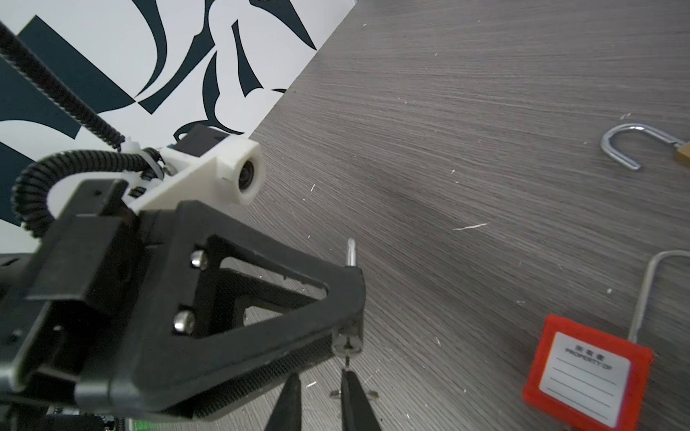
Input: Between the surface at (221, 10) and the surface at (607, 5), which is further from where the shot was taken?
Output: the surface at (221, 10)
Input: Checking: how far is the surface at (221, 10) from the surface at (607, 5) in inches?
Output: 21 inches
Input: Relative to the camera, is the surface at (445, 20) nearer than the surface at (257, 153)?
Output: no
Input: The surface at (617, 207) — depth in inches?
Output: 7 inches
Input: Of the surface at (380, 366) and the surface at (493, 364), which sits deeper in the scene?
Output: the surface at (380, 366)
